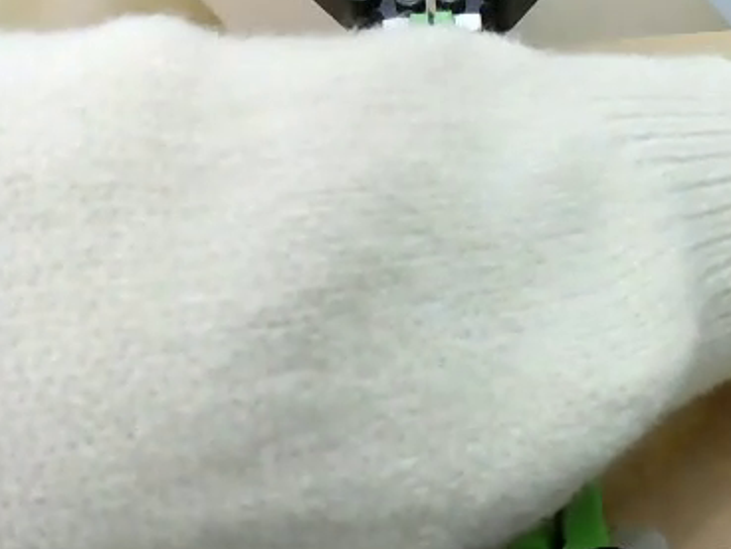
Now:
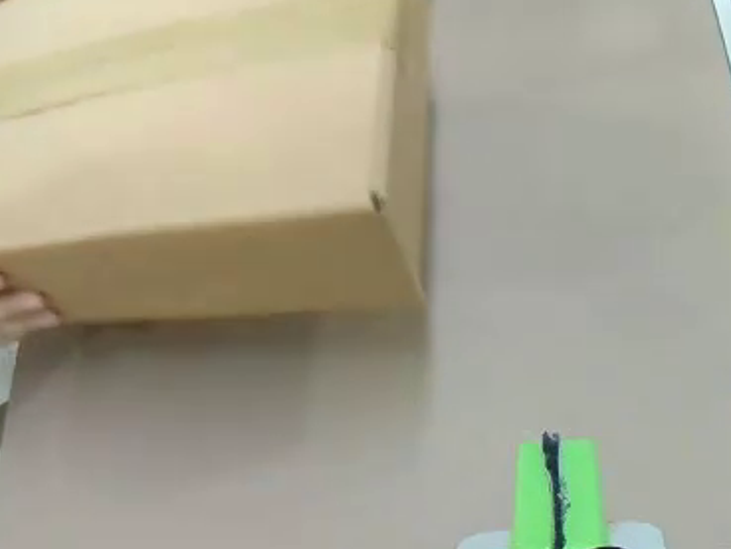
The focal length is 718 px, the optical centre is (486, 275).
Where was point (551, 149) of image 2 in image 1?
hidden
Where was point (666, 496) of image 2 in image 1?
out of view
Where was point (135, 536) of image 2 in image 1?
out of view
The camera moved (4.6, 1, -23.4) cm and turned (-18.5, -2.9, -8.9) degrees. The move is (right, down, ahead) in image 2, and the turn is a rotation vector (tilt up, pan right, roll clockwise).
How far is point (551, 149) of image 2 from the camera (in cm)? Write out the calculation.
In image 1: hidden, so can't triangulate
Estimated depth ~ 55.8 cm
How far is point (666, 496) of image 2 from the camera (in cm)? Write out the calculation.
In image 1: out of view, so can't triangulate
Estimated depth ~ 44.6 cm
